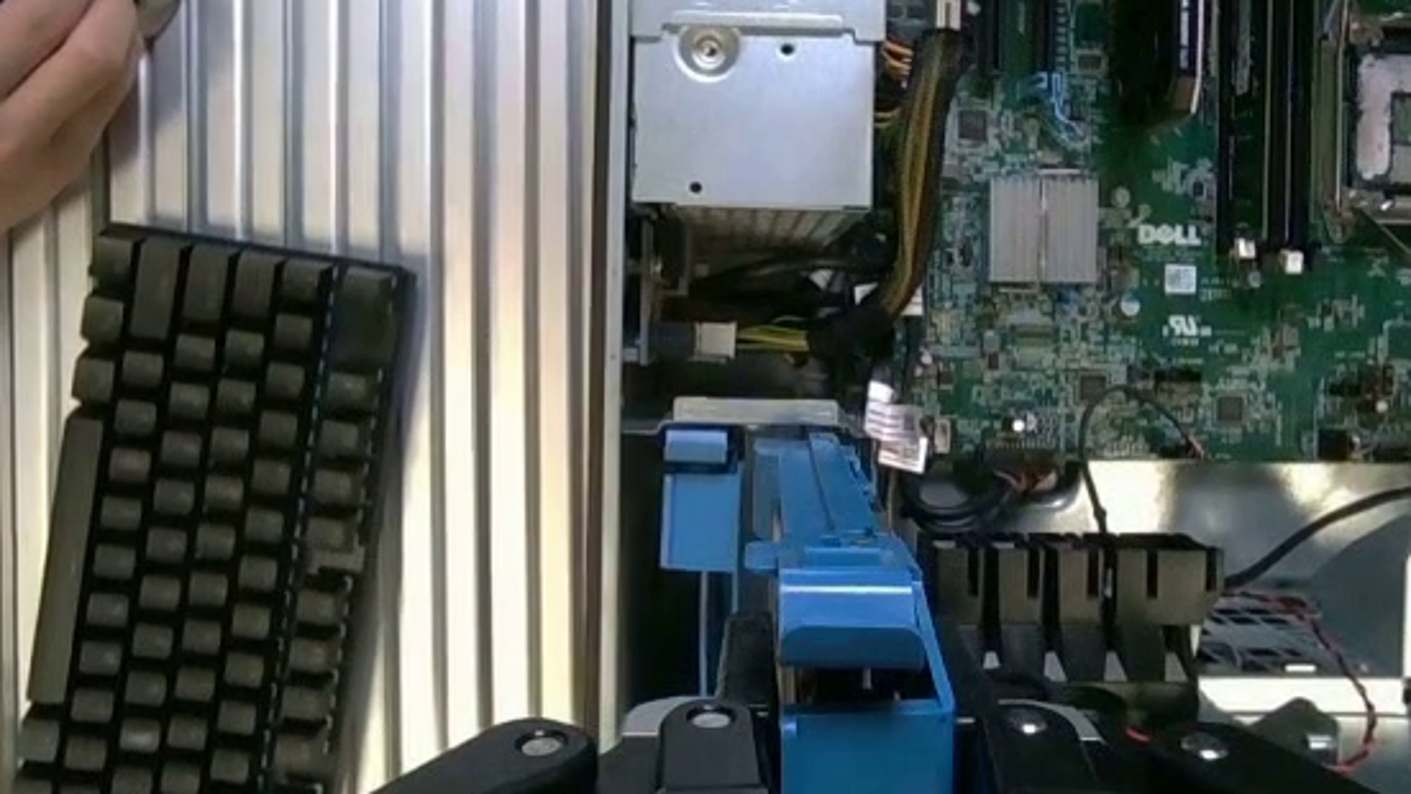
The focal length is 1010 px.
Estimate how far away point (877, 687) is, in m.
0.121
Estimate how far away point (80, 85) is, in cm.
37.8
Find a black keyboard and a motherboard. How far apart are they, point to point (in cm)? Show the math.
Black keyboard: at (224, 436), depth ≈ 39.1 cm
Motherboard: at (1266, 154), depth ≈ 39.4 cm
Gap across the image ≈ 42.3 cm
Depth gap = 39.4 - 39.1 = 0.3 cm
Distance = √(gap across the image² + depth gap²) = √(42.3² + 0.3²) = 42.3 cm
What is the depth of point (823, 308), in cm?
37.4
